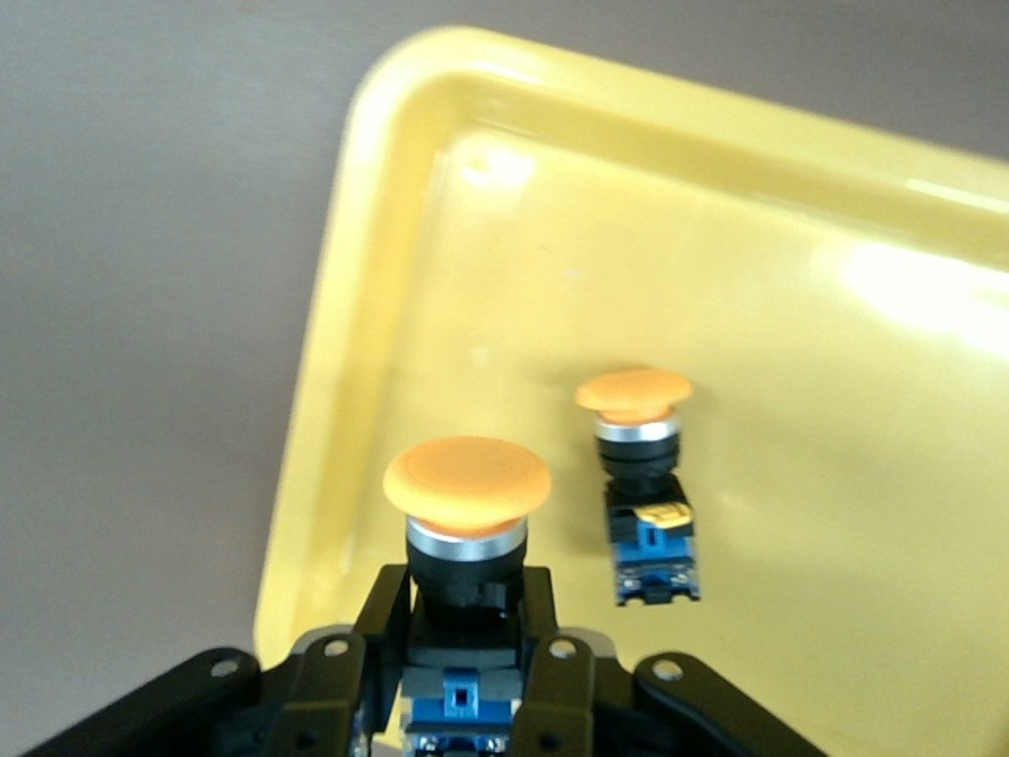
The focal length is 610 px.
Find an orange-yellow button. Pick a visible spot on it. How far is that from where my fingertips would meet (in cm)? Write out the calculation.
Where the fingertips would meet: pixel (468, 603), depth ≈ 16.4 cm
Orange-yellow button: pixel (464, 484), depth ≈ 14.2 cm
Ahead = object depth − fingertip depth = 14.2 − 16.4 = -2.2 cm
Right of the fingertips ≈ 0.0 cm
Down from the fingertips ≈ -3.6 cm
Total distance = √(ahead² + right² + down²) = √((-2.2)² + 0.0² + (-3.6)²) = 4.2 cm
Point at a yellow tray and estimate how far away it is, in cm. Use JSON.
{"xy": [555, 216], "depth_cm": 22.2}
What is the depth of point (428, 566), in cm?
14.3
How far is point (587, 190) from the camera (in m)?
0.219
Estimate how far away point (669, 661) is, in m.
0.109
